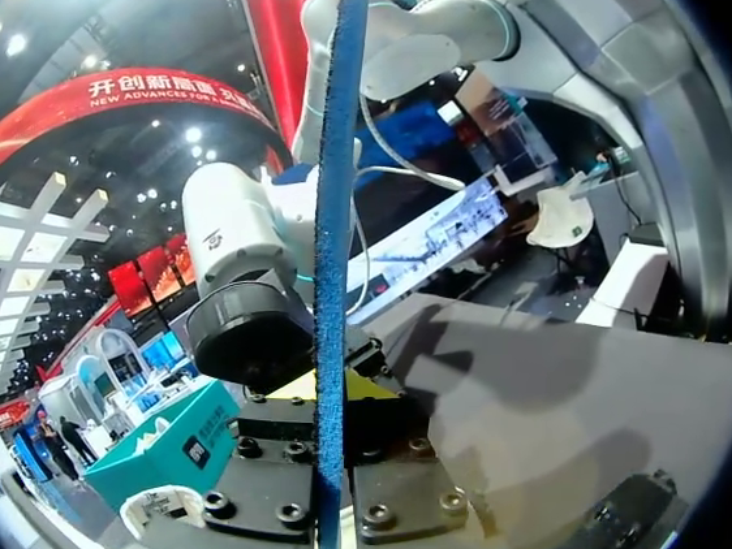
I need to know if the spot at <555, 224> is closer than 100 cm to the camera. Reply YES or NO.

NO

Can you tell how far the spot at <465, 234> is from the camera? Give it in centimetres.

Approx. 289.9 cm

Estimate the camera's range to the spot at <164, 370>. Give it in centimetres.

Approx. 450.5 cm

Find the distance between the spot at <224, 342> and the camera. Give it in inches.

Approx. 5.0 in

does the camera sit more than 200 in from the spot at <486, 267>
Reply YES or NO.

NO

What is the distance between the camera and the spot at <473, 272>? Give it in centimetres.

Approx. 306.1 cm

